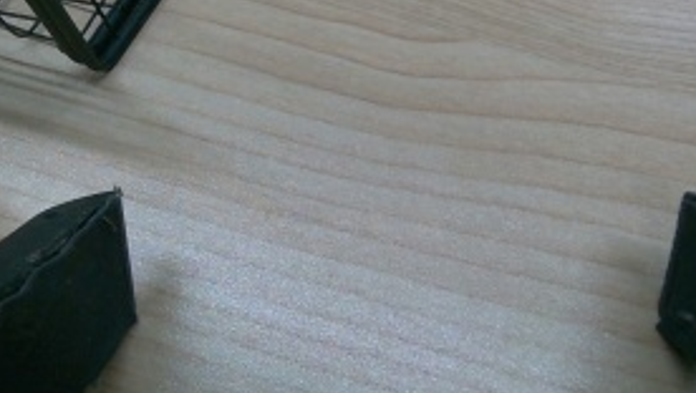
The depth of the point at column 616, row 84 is 116 millimetres.
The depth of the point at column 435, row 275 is 99 millimetres.
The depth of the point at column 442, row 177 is 107 millimetres.
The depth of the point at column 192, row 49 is 121 millimetres.
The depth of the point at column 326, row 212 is 104 millimetres.
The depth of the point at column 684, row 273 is 79 millimetres.
